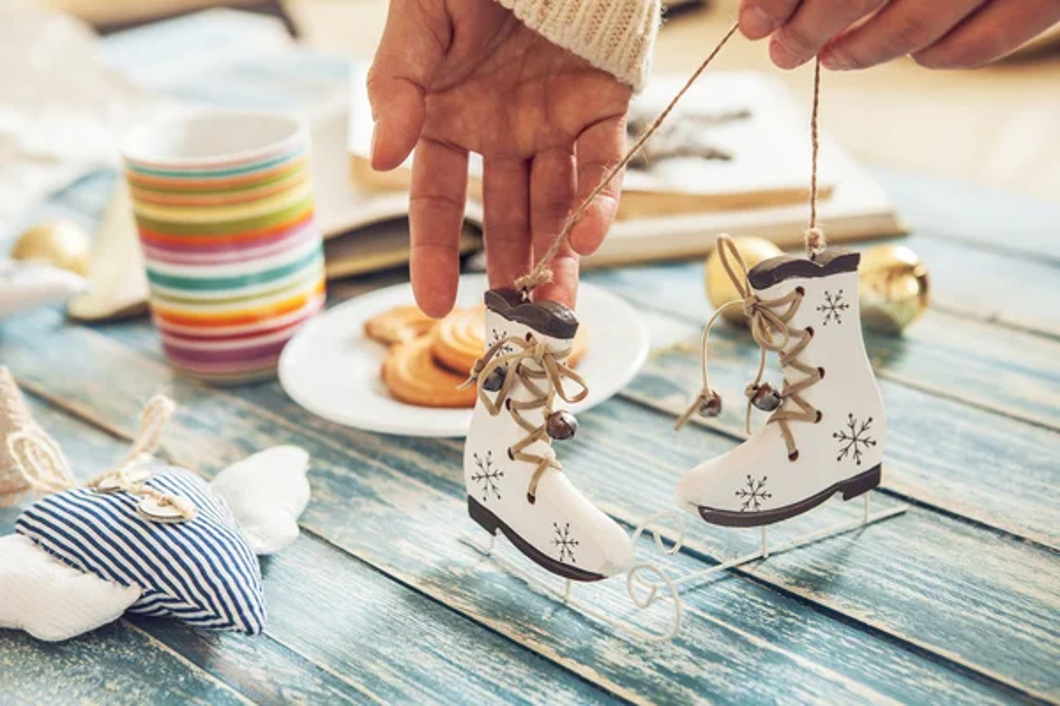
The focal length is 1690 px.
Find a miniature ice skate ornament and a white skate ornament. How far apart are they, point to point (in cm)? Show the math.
Miniature ice skate ornament: at (525, 445), depth ≈ 54.9 cm
White skate ornament: at (804, 408), depth ≈ 56.5 cm
Difference in the image plane ≈ 9.4 cm
Depth difference = 56.5 - 54.9 = 1.6 cm
Straight-line distance = √(difference in the image plane² + depth difference²) = √(9.4² + 1.6²) = 9.5 cm
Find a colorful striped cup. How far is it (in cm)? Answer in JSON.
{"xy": [225, 239], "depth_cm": 70.3}
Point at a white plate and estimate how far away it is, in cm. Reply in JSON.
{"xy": [357, 360], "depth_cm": 70.8}
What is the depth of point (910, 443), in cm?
65.0
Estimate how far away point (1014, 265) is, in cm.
80.3
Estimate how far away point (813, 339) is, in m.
0.56
